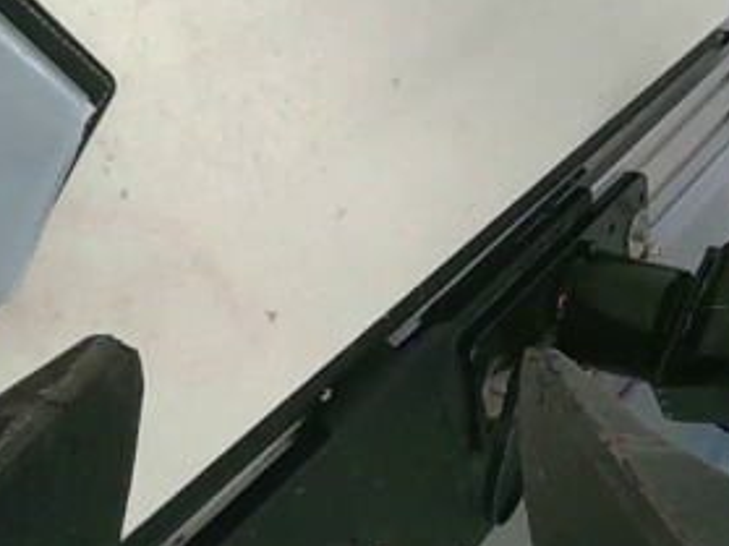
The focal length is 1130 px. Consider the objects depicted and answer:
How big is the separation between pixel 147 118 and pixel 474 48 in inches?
7.51

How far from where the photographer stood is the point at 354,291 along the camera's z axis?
456 mm

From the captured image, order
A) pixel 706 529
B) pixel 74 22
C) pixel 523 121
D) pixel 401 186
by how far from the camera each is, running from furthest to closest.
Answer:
pixel 523 121 → pixel 401 186 → pixel 74 22 → pixel 706 529

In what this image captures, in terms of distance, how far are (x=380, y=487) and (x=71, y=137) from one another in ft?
0.804

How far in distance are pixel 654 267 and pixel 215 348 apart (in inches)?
10.84

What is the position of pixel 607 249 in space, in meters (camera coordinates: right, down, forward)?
(0.137, -0.014, 0.636)

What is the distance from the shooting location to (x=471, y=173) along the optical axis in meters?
0.512

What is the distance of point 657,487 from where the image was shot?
0.313 ft

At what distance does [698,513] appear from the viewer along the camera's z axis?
89 mm

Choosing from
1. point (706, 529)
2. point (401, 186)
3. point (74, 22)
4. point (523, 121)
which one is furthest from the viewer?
point (523, 121)

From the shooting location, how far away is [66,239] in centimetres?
33.0

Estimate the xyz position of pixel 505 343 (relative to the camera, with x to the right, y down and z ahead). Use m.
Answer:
(0.070, 0.034, 0.559)

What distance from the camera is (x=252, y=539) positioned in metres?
0.433

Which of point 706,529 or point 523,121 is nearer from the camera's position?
point 706,529

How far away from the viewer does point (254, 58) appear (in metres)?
0.379

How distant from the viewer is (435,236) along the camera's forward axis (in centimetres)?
49.8

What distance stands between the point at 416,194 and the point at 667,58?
0.270 meters

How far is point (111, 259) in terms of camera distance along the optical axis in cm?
34.5

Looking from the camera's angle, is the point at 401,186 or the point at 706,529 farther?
the point at 401,186

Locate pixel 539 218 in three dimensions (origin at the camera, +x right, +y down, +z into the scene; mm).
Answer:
(89, -28, 576)

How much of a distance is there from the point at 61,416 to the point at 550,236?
49.0 centimetres

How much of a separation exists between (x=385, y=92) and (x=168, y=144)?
11.7 cm
